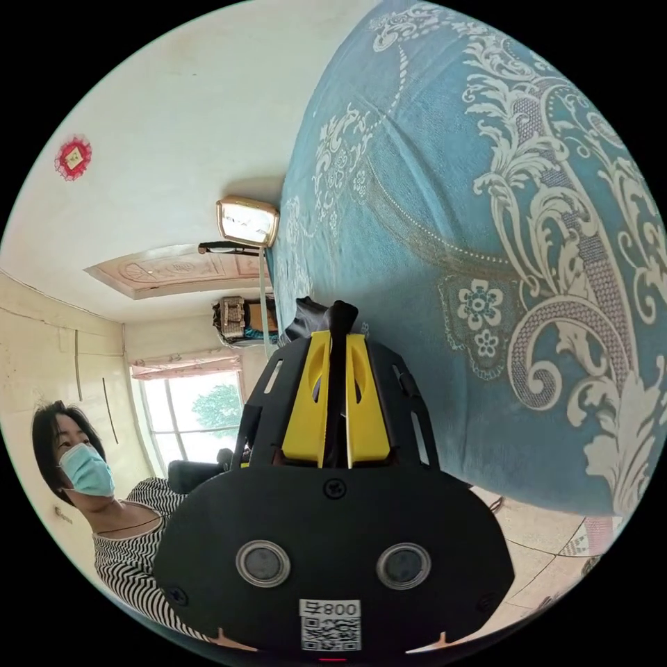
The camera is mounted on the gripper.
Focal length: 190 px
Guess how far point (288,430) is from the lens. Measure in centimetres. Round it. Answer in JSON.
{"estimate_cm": 7}
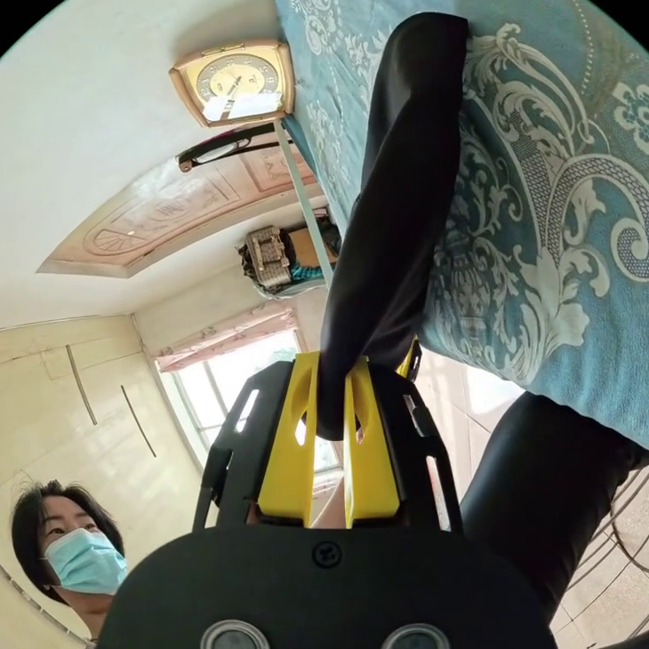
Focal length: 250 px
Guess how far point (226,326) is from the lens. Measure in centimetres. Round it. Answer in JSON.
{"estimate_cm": 298}
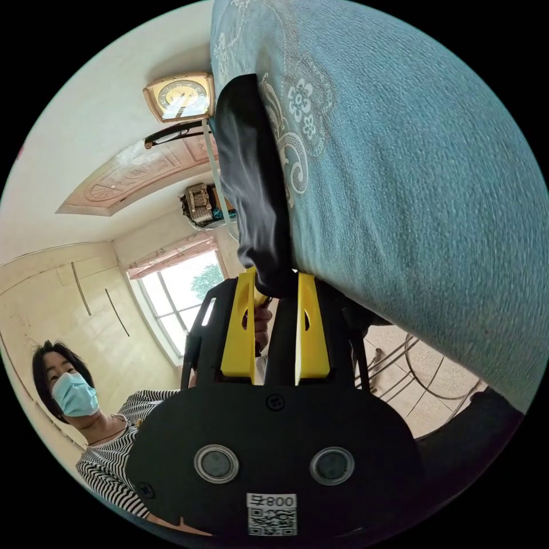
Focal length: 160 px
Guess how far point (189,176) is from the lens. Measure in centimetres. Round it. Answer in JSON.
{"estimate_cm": 158}
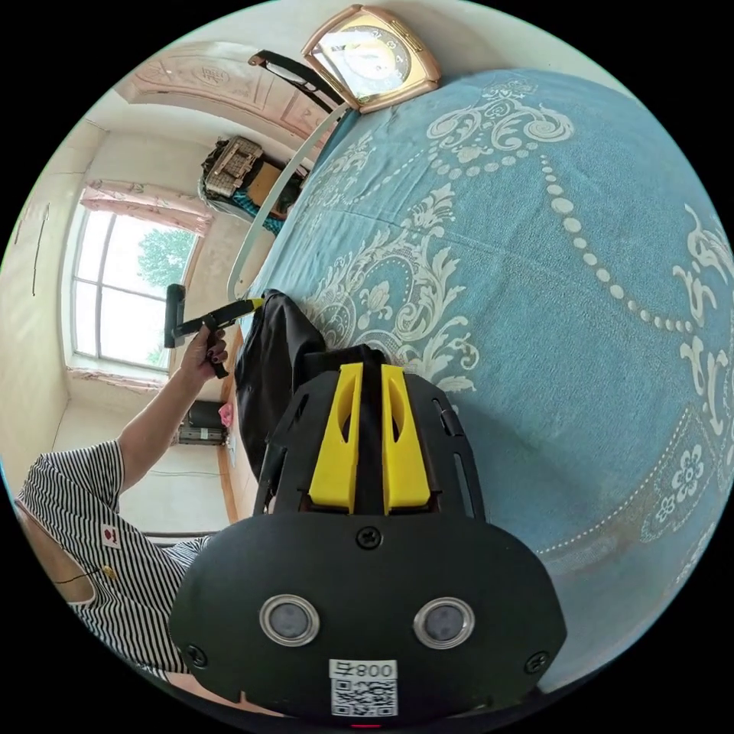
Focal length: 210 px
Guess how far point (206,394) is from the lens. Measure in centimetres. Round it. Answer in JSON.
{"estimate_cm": 296}
